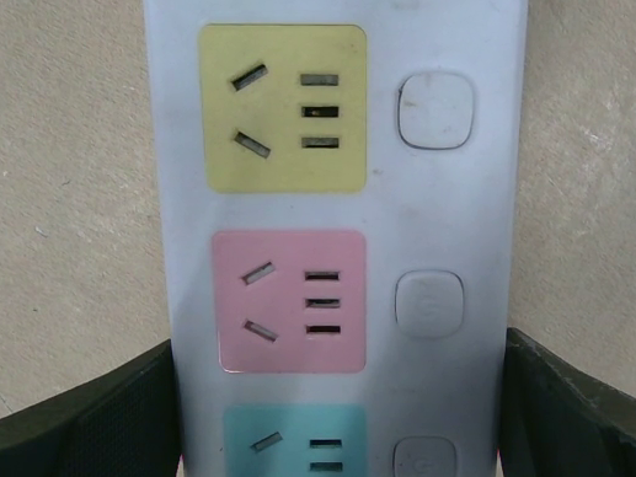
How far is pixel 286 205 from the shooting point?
11.5 centimetres

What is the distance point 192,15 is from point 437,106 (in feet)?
0.173

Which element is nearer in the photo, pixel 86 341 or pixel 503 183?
pixel 503 183

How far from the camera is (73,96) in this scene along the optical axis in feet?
0.476

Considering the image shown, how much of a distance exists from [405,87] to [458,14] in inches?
0.70

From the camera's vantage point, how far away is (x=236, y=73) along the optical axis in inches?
4.38

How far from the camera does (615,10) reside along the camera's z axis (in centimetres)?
12.7

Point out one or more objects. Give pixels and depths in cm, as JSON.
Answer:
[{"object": "yellow outlet", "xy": [282, 106], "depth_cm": 11.1}]

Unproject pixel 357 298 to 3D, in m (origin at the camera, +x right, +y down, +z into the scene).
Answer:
(0.009, 0.013, 0.116)

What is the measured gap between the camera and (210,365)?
0.403 feet

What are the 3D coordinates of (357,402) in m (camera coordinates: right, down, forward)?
(0.009, 0.038, 0.121)

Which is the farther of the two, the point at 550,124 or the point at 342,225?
the point at 550,124

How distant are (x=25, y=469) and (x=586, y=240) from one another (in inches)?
5.29

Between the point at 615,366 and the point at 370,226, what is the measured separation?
0.304 ft

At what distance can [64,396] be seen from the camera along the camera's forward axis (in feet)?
0.313

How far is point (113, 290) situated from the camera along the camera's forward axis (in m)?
0.155

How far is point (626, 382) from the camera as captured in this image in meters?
0.147
